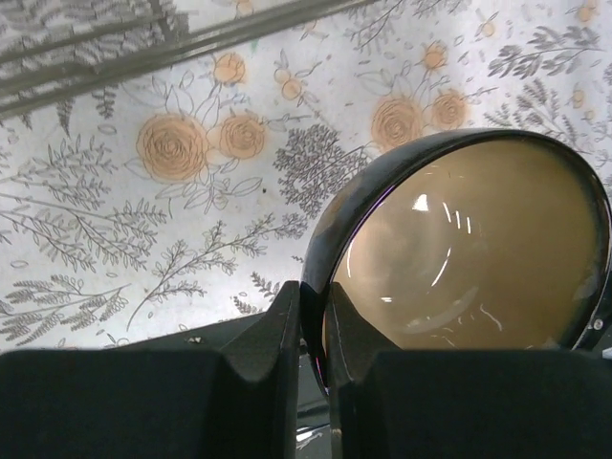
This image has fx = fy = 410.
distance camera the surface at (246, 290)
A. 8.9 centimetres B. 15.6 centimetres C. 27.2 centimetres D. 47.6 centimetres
C
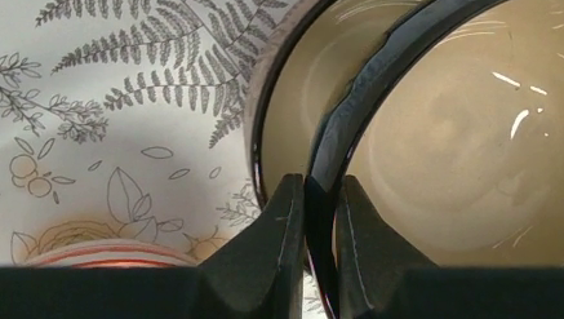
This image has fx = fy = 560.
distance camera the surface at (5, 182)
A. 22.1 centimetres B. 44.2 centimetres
A
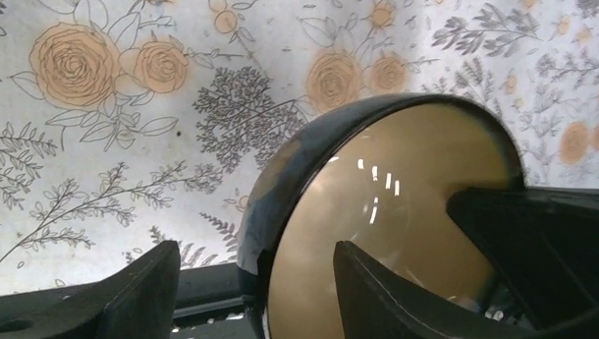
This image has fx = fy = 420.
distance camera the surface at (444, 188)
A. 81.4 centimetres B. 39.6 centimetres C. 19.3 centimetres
C
